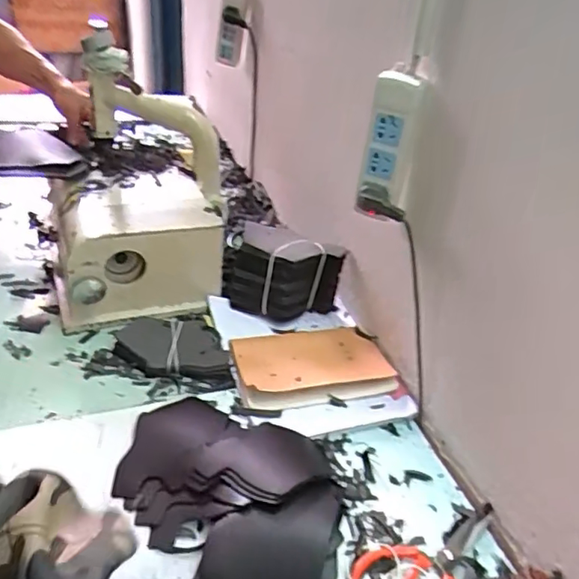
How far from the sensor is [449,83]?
23.86 inches

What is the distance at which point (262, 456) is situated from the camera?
2.056 feet

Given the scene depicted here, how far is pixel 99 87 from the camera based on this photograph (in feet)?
2.779

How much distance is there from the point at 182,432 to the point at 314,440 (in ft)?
0.515

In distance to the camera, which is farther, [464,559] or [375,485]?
[375,485]

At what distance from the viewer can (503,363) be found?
0.664m

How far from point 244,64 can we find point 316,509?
903mm

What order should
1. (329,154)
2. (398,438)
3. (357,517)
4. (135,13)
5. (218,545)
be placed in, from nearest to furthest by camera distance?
(218,545), (357,517), (398,438), (329,154), (135,13)

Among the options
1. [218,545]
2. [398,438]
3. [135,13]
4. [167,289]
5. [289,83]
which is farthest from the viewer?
[135,13]

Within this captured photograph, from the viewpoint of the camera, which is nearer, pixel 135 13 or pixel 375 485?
pixel 375 485

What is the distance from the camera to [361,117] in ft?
3.759

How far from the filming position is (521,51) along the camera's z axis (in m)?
0.581

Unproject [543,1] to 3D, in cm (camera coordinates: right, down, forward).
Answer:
(24.0, -27.2, 53.2)

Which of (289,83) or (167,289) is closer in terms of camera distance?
(167,289)

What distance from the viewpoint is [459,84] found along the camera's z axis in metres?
0.608

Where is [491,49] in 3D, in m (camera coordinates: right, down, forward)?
(0.210, -0.249, 0.586)

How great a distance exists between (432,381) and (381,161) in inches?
11.14

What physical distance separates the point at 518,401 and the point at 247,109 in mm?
891

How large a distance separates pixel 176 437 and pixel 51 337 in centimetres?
26.1

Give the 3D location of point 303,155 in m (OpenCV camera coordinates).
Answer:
(0.032, -0.309, 1.295)

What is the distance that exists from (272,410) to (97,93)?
21.23 inches

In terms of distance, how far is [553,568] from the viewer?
535 mm

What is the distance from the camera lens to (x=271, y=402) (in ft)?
2.309
